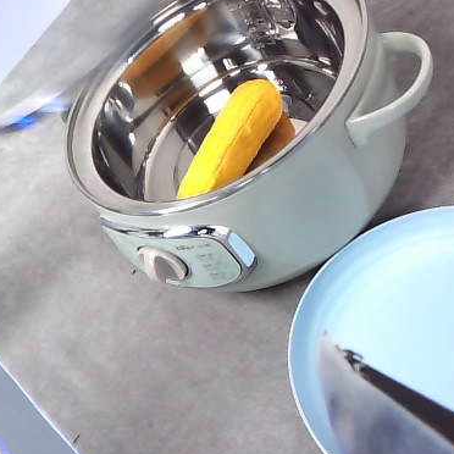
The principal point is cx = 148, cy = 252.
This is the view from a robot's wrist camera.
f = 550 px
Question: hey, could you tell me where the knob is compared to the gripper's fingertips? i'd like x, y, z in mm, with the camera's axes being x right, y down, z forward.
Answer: [9, -16, 262]

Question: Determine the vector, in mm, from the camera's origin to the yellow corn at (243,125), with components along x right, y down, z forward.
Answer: [73, -99, 427]

